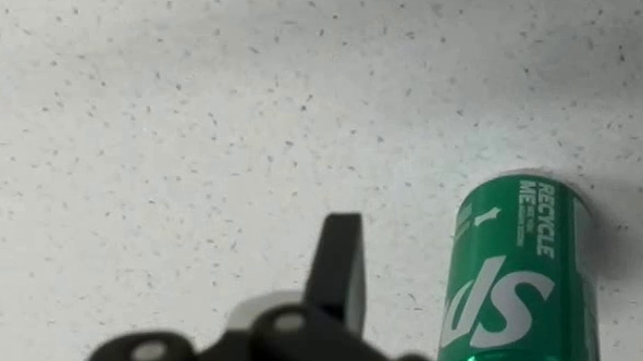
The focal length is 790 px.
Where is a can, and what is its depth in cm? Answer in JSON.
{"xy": [519, 333], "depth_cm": 25.8}
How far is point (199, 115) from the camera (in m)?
0.330
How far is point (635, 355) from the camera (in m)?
0.387
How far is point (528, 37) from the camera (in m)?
0.289
